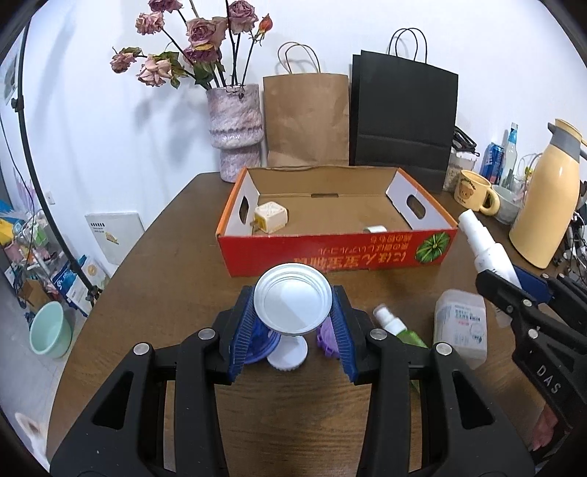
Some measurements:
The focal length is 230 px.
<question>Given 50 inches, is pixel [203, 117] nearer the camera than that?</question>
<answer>Yes.</answer>
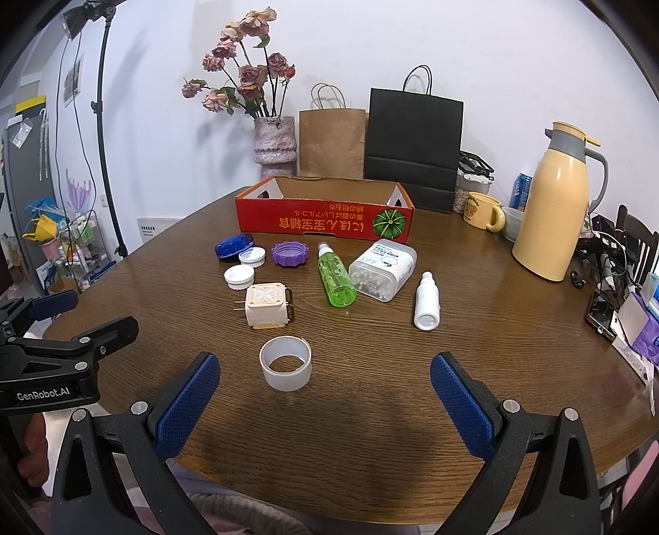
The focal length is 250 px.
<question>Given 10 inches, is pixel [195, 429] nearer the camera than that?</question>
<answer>Yes.</answer>
